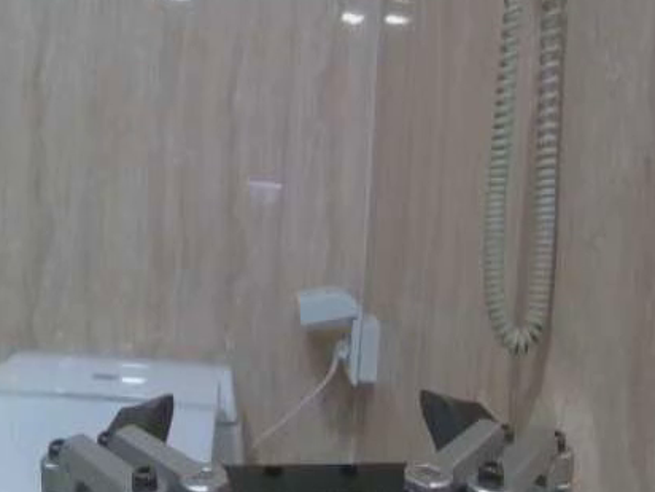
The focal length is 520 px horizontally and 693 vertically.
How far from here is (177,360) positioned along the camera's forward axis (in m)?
0.968

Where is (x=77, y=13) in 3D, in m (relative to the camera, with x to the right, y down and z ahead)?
(-0.489, -0.340, 0.972)

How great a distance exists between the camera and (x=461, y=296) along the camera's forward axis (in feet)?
1.979

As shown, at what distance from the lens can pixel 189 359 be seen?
994mm

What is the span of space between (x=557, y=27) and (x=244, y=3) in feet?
2.324

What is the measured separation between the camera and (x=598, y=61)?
1.329 feet

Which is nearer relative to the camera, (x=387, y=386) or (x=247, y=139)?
(x=387, y=386)

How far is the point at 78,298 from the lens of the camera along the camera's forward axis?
96.2cm

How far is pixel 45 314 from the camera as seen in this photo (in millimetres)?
952

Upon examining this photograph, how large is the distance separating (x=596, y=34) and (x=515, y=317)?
0.572 feet

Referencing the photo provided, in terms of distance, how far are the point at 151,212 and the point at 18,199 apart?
255 mm

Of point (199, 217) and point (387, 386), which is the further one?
point (199, 217)

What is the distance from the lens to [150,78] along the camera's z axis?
987 millimetres

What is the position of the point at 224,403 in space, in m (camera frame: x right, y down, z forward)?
(-0.161, 0.185, 0.799)

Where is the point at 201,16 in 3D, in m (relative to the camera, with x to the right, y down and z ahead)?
(-0.251, -0.339, 1.009)

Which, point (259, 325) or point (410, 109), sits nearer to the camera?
point (410, 109)

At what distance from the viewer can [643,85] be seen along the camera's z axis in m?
0.358

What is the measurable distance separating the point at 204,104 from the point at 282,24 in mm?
197

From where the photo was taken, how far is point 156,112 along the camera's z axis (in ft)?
3.237

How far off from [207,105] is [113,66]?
0.190 metres

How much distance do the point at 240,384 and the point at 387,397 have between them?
308 millimetres
